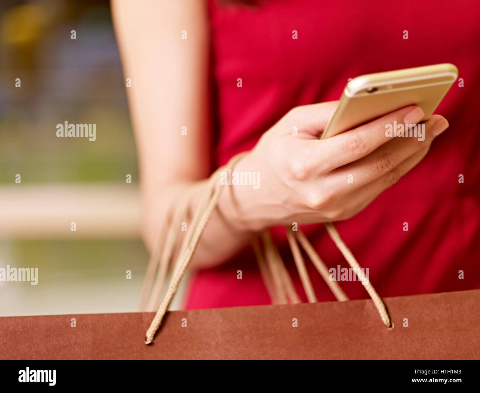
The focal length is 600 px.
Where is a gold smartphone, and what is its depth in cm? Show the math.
Pixel: (391, 95)
Endpoints: (320, 138), (457, 73)
Size in the image = √((457 - 320)² + (138 - 73)²) = 152 px
Actual size ≈ 8.9 cm
Depth = focal length × actual size / size in the image = 600 × 8.9 / 152 = 35.1 cm
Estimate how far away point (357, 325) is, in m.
0.412
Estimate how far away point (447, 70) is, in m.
0.343
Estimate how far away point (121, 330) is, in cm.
40.7
